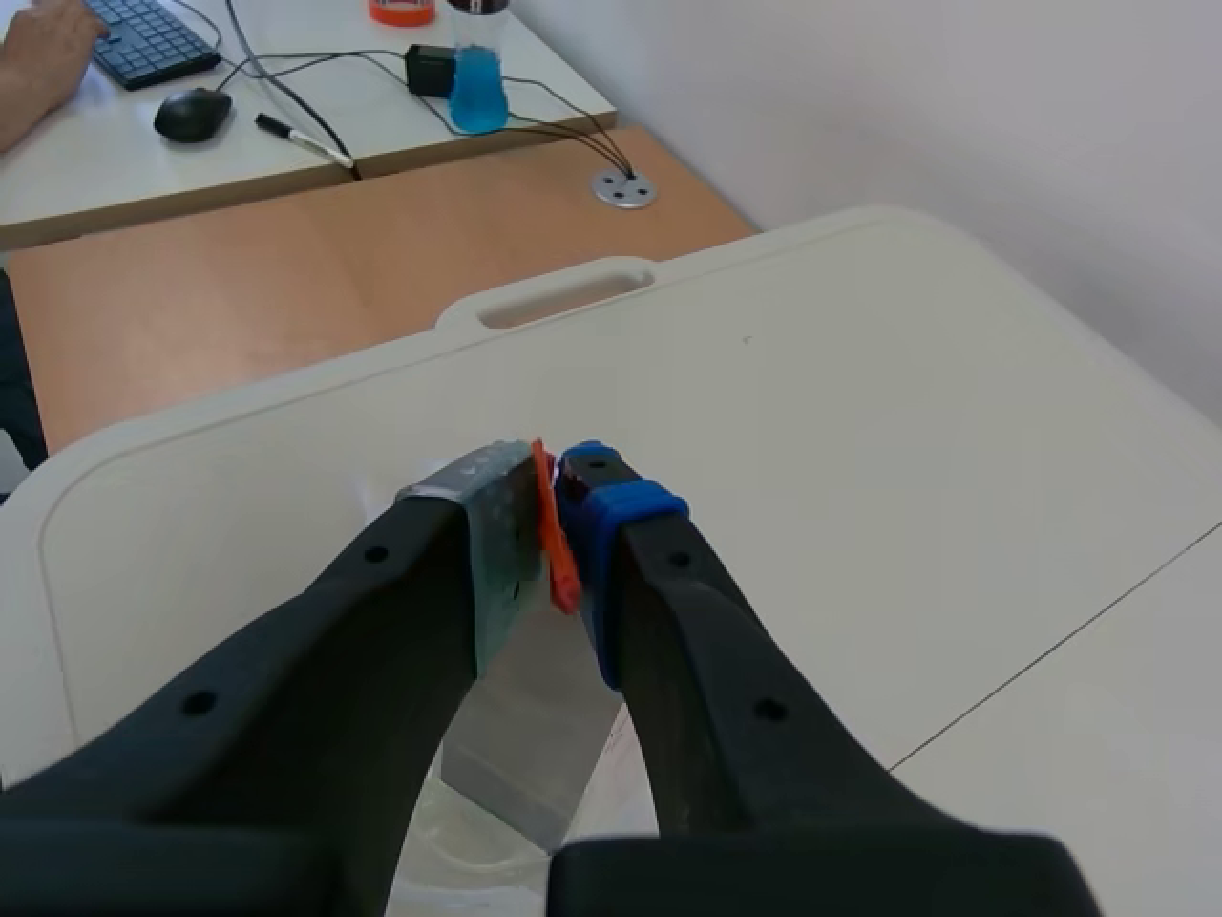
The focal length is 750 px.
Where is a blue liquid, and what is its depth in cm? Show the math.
Position in the image: (478, 100)
Edges: (453, 89), (503, 89)
Size in pixels = 503 - 453 = 50 px
Real size ≈ 5.7 cm
Depth = focal length × real size / size in pixels = 750 × 5.7 / 50 = 85.5 cm
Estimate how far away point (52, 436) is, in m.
0.563
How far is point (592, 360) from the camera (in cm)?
36.4
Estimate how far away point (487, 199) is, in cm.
81.5
